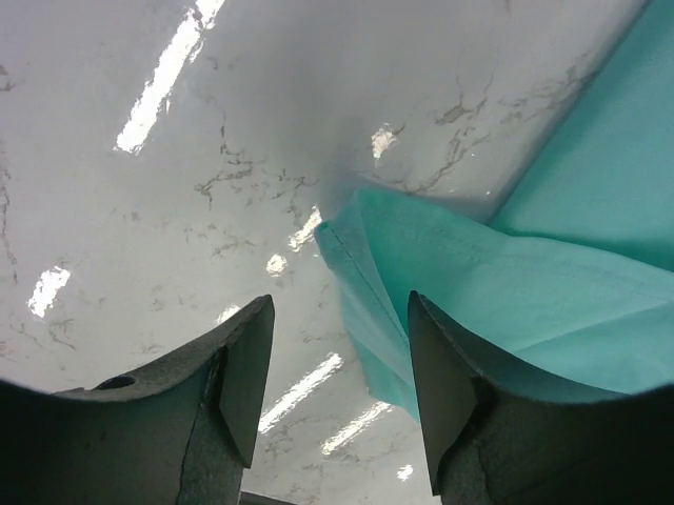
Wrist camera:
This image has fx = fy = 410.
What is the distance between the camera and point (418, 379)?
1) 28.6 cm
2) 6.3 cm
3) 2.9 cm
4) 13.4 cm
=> 4)
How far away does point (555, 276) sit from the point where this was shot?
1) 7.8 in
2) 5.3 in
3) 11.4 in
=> 1)
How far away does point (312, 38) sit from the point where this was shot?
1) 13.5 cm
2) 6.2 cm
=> 1)
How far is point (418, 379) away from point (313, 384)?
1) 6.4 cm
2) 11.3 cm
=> 2)
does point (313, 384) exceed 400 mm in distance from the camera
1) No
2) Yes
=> 1)
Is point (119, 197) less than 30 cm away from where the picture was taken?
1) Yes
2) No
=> 1)
